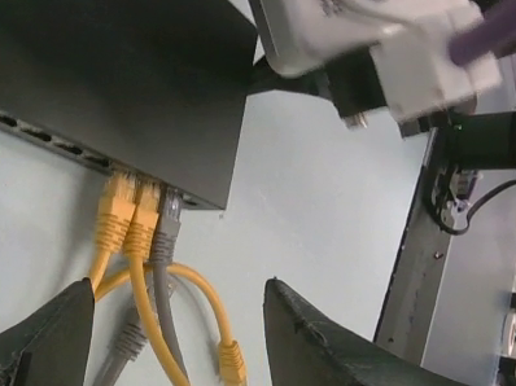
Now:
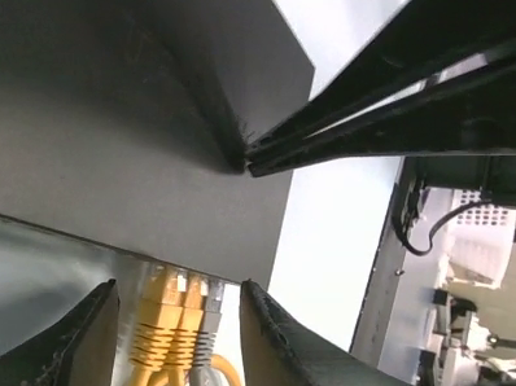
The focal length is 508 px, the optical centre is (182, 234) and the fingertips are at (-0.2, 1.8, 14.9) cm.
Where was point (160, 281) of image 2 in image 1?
[113, 180]
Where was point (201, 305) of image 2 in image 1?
[157, 208]
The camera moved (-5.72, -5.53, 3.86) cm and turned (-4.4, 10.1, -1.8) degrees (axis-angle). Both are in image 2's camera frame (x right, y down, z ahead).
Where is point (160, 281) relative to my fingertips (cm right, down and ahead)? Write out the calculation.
Match in image 1: (113, 180)
Lens distortion: small
With the camera's turn undone = (113, 180) rotated by (4.4, -10.1, 1.8) degrees = (20, 133)
Parallax in y = 133 - 281 = -148 px
Pixels from centre = 133 - 234 = -101 px
Depth = (focal length * move down - pixels from centre * move ahead) / parallax = (508 * (-5.53) - (-101) * 3.86) / (-148) = (-2809.24 - (-389.86)) / (-148) = -2419.38 / (-148) = 16.3 cm
Right of the camera = (x - centre x) * depth / focal length = (160 - 182) * 16.3 / 508 = -0.7 cm
Down from the camera = (y - centre y) * depth / focal length = (281 - 234) * 16.3 / 508 = 1.5 cm
Offset = (right, down, depth) - fingertips = (-0.7, 1.5, 16.3) - (-0.2, 1.8, 14.9) = (-0.5, -0.3, 1.4) cm
Between the fingers? maybe
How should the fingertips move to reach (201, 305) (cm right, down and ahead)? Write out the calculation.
Match in image 1: (157, 208)
Lens distortion: small
With the camera's turn undone = (157, 208) rotated by (4.4, -10.1, 1.8) degrees = (66, 165)
Parallax in y = 165 - 305 = -140 px
Pixels from centre = 165 - 234 = -69 px
Depth = (focal length * move down - pixels from centre * move ahead) / parallax = (508 * (-5.53) - (-69) * 3.86) / (-140) = (-2809.24 - (-266.34)) / (-140) = -2542.9 / (-140) = 18.2 cm
Right of the camera = (x - centre x) * depth / focal length = (201 - 182) * 18.2 / 508 = 0.7 cm
Down from the camera = (y - centre y) * depth / focal length = (305 - 234) * 18.2 / 508 = 2.5 cm
Offset = (right, down, depth) - fingertips = (0.7, 2.5, 18.2) - (-0.2, 1.8, 14.9) = (0.9, 0.7, 3.3) cm
Between the fingers? no
